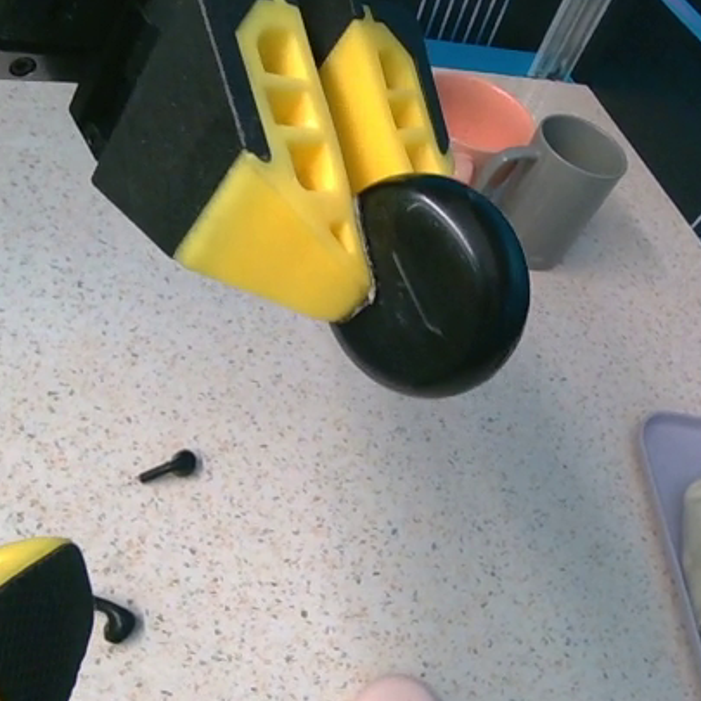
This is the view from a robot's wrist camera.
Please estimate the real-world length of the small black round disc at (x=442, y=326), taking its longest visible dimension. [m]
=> At its longest, the small black round disc at (x=442, y=326) measures roughly 0.046 m.
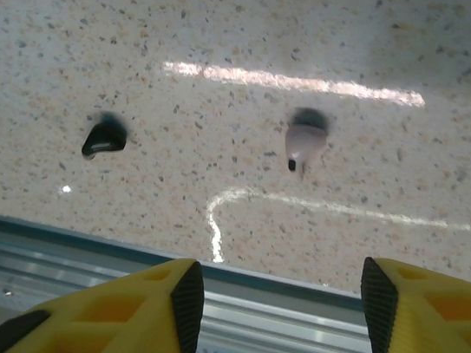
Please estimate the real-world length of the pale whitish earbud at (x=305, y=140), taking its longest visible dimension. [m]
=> At its longest, the pale whitish earbud at (x=305, y=140) measures roughly 0.019 m.
